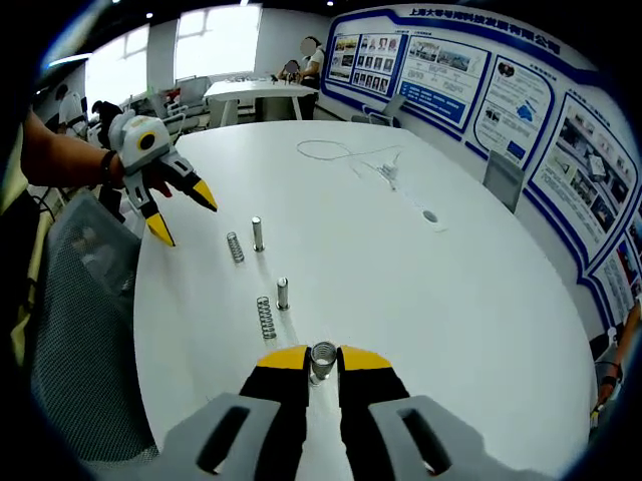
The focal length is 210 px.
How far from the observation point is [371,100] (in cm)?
259.4

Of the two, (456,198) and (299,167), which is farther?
(456,198)

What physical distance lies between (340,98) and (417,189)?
3.795m

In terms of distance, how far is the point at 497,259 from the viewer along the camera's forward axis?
402 mm

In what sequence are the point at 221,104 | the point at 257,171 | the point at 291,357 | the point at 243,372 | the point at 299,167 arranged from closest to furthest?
the point at 291,357
the point at 243,372
the point at 257,171
the point at 299,167
the point at 221,104

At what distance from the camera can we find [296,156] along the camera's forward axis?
0.537 meters

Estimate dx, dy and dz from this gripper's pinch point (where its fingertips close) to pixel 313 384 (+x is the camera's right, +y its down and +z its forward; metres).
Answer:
(-0.017, 0.088, 0.073)

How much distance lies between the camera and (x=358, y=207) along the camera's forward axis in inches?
16.51

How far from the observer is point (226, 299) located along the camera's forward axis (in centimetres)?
24.9

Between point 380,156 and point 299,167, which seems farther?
point 380,156

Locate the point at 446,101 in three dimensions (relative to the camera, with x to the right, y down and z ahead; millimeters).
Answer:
(1311, -1580, 1589)

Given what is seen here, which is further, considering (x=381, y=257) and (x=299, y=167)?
(x=299, y=167)

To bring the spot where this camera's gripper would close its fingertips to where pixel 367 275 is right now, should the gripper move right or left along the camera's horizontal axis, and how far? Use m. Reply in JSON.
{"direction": "right", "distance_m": 0.060}

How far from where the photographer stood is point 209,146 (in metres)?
0.538

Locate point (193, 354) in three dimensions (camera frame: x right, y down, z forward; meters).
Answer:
(-0.156, 0.125, 0.191)

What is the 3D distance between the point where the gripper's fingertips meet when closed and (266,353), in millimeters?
128

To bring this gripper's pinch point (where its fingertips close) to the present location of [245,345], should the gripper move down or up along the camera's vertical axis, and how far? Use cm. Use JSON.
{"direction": "down", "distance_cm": 5.1}

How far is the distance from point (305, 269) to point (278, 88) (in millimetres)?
2153

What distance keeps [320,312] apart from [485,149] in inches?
86.83

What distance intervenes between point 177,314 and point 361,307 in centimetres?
24.9

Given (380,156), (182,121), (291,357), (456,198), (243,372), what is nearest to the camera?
(291,357)

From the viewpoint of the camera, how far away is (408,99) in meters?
2.029

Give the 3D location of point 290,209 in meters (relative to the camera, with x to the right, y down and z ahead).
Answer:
(-0.064, -0.071, 0.383)

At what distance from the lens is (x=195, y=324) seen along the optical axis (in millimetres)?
216

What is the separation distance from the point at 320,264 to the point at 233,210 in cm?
19.1

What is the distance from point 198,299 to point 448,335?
0.359m

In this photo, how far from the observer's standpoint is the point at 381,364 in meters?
0.080
